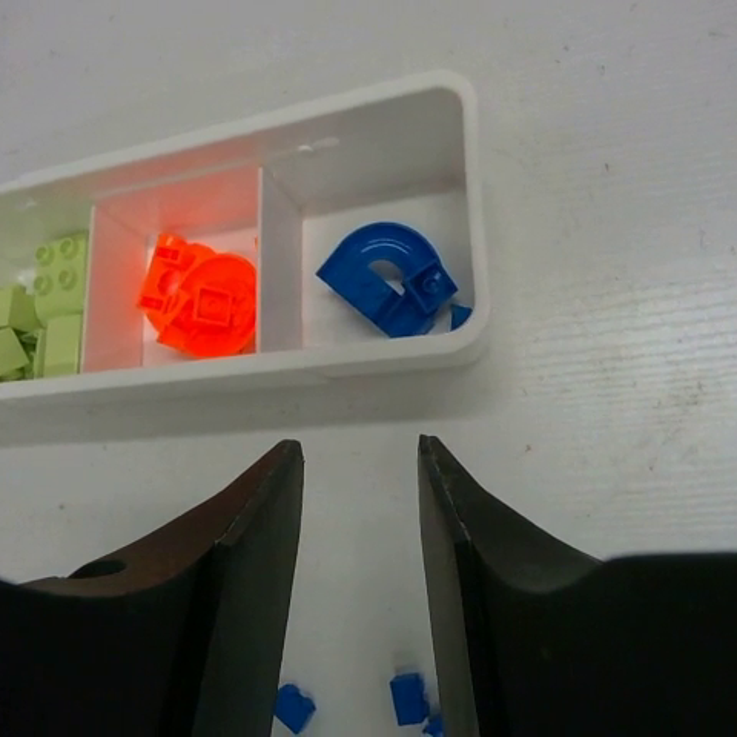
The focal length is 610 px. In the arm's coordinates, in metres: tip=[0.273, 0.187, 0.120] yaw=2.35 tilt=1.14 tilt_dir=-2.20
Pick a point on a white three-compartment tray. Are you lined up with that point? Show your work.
White three-compartment tray: pixel (271, 188)
Spot straight below the gripper: (453, 477)
Error right in the picture ≈ -0.062 m
Error up in the picture ≈ 0.116 m
Picture right, in the arm's axes = (cos(yaw), sin(yaw)) = (cos(2.35), sin(2.35)) = (-0.703, 0.711)
Picture up, in the arm's axes = (-sin(yaw), cos(yaw)) = (-0.711, -0.703)
Move = error right × picture right + error up × picture up = -0.062 × (-0.703, 0.711) + 0.116 × (-0.711, -0.703) = (-0.039, -0.126) m
Goal = tip + move = (0.273, 0.187) + (-0.039, -0.126) = (0.234, 0.061) m
Distance to move = √((-0.039)² + (-0.126)²) = 0.132 m
Lined up (within 0.02 m)? 0.132 ≥ 0.02, so no
